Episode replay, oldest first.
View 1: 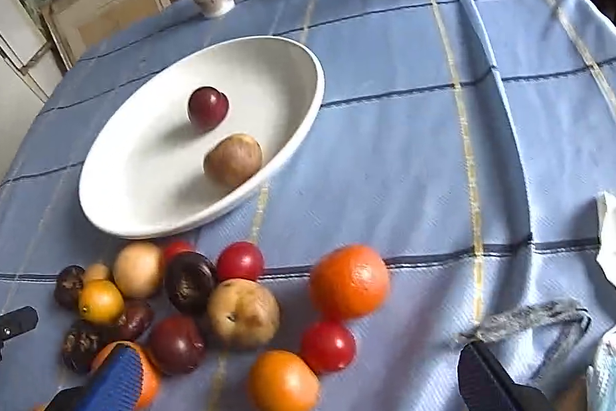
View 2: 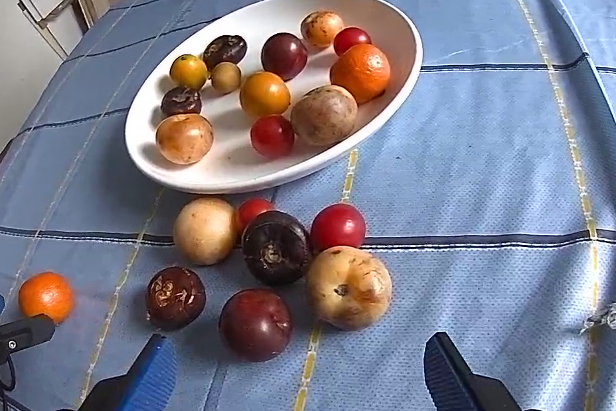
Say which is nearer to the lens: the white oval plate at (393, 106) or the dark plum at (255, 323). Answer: The dark plum
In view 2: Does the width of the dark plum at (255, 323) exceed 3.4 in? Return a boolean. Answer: False
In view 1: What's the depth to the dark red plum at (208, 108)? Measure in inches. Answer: About 14 in
